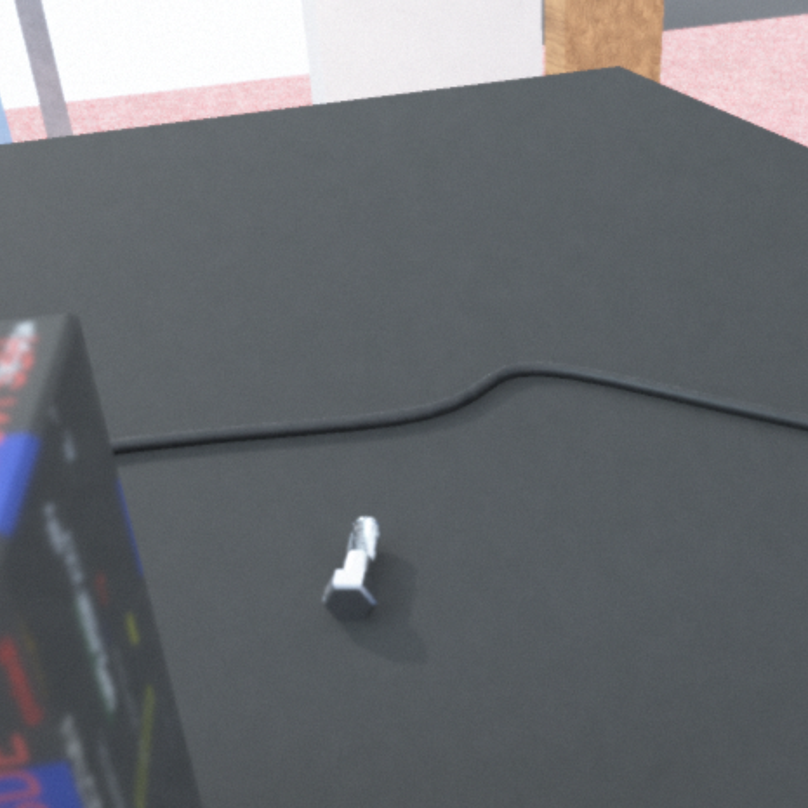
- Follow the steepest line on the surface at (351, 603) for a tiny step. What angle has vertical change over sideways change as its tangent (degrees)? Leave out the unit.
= 90
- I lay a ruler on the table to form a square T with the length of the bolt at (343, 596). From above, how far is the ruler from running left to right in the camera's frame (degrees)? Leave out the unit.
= 9
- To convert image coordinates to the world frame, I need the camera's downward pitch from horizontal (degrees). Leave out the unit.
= 30
